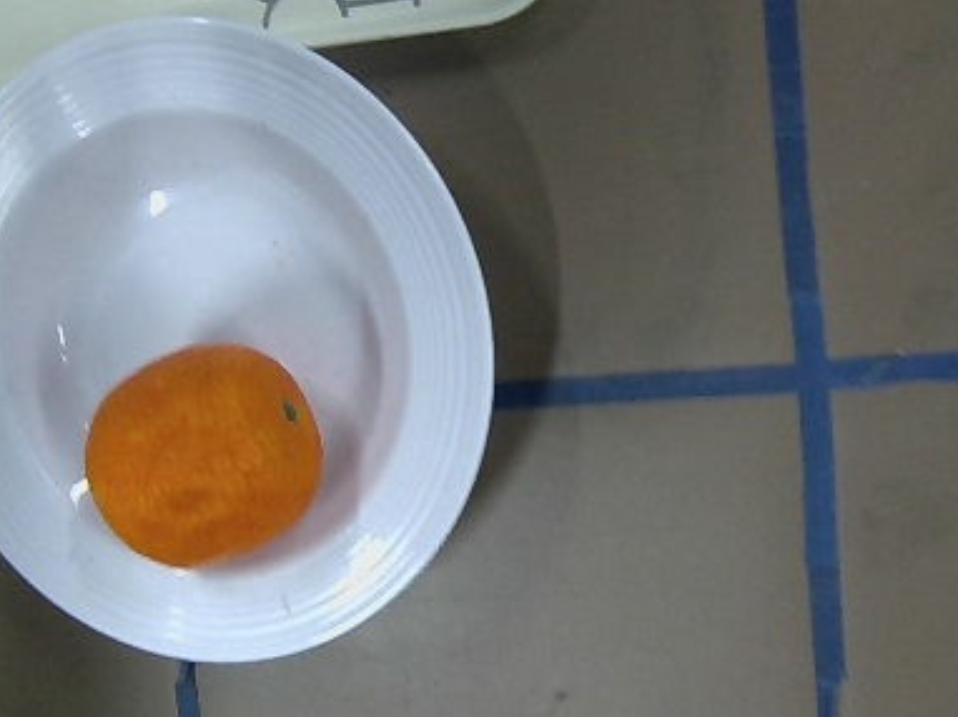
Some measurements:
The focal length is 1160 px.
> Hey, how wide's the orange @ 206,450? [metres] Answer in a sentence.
Side to side, the width of the orange @ 206,450 is about 0.074 metres.
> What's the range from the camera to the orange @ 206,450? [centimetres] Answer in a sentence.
Seen from the camera, the orange @ 206,450 lies at a depth of 36.5 centimetres.
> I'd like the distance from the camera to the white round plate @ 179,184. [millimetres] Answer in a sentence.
The range from the camera to the white round plate @ 179,184 is 415 millimetres.
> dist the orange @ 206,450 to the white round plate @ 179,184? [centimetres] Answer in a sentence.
A string stretched from the orange @ 206,450 to the white round plate @ 179,184 would measure 10.6 centimetres.
